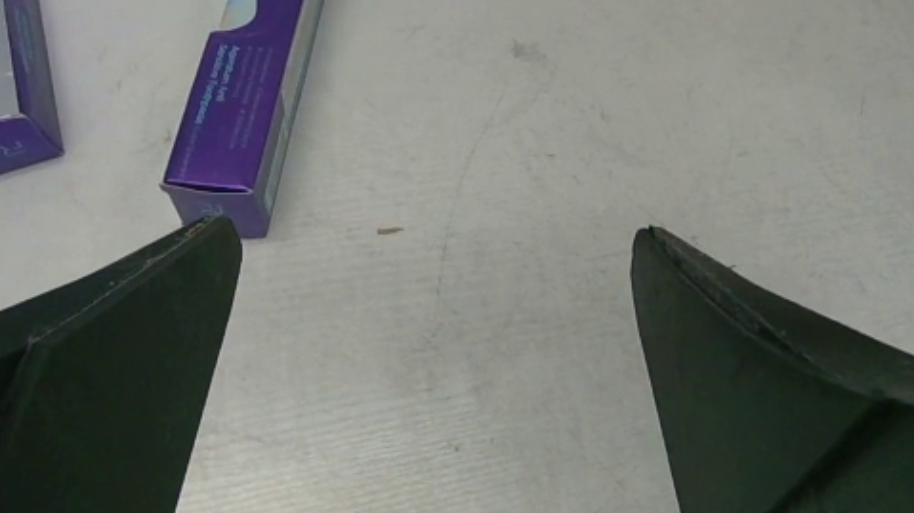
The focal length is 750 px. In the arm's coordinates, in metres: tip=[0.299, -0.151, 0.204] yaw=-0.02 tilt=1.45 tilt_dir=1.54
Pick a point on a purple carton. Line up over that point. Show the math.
Purple carton: pixel (229, 145)
Going straight down, the gripper lands at: (424, 443)
Error right in the picture ≈ -0.087 m
Error up in the picture ≈ 0.109 m
Picture right, in the arm's axes = (cos(yaw), sin(yaw)) = (cos(-0.02), sin(-0.02)) = (1.000, -0.020)
Picture up, in the arm's axes = (-sin(yaw), cos(yaw)) = (0.020, 1.000)
Move = error right * picture right + error up * picture up = -0.087 * (1.000, -0.020) + 0.109 * (0.020, 1.000) = (-0.085, 0.111) m
New position = tip + move = (0.299, -0.151) + (-0.085, 0.111) = (0.214, -0.040) m
Distance to move = sqrt((-0.085)^2 + 0.111^2) = 0.140 m
Already lined up (within 0.02 m)? 0.140 >= 0.02, so no
